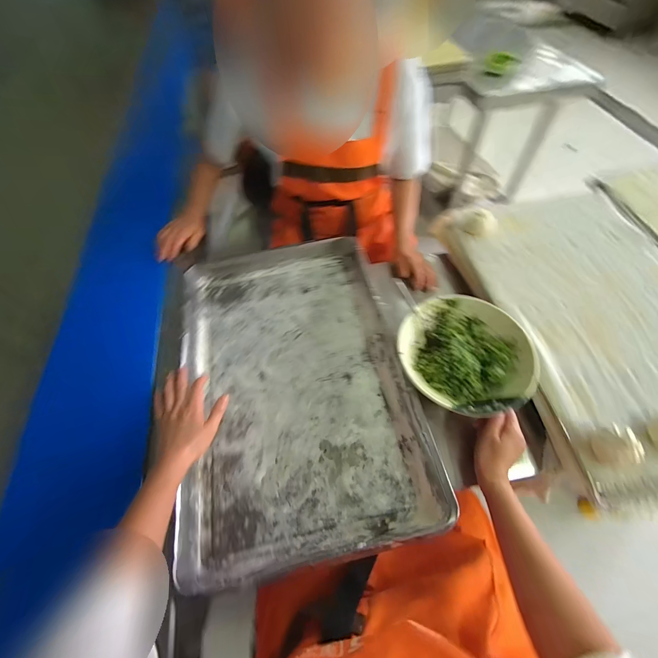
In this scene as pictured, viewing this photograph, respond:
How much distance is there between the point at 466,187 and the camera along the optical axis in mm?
1581

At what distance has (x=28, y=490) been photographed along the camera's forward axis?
1.626 ft

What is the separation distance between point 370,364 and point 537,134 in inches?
56.96

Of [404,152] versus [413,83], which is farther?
[404,152]

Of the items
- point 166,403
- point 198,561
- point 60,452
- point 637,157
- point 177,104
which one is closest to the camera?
point 198,561

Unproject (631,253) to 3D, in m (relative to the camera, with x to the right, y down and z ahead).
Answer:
(0.638, -0.159, 0.651)

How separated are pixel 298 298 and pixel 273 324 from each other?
0.081m

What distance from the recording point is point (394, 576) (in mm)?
432

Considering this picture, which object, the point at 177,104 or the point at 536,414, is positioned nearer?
the point at 536,414

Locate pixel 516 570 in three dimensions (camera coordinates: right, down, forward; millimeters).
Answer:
(229, 296, 377)

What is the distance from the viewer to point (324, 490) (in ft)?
1.564

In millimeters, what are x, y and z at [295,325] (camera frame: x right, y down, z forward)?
(-69, -7, 644)

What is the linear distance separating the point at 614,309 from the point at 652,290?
0.094 metres

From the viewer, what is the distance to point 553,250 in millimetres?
674

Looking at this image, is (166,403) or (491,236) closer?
(166,403)

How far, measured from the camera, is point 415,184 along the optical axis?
737 millimetres

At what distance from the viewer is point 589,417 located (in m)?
0.479

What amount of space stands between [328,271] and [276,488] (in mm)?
450

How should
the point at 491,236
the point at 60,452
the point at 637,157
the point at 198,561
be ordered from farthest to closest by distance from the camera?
the point at 637,157, the point at 491,236, the point at 60,452, the point at 198,561

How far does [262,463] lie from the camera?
50.7 cm

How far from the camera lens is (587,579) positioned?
1.370 m

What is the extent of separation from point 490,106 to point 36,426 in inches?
67.62

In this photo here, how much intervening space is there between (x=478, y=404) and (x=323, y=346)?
0.943 feet
